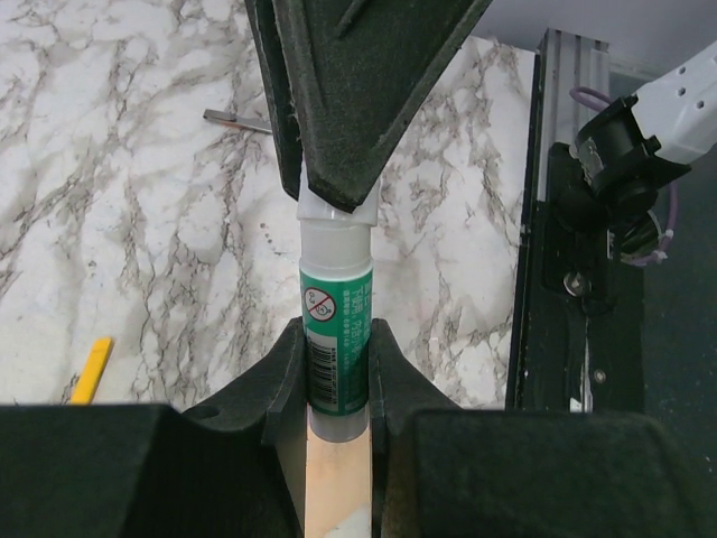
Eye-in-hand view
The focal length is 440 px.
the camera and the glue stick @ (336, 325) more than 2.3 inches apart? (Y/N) Y.
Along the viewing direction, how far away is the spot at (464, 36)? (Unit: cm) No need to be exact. ~10 centimeters.
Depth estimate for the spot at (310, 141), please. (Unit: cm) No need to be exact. ~9 centimeters.
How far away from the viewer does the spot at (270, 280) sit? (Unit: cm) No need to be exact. ~44 centimeters.
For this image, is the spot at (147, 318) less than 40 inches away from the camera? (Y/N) Y.
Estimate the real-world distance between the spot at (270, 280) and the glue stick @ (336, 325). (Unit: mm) ~333 millimeters.
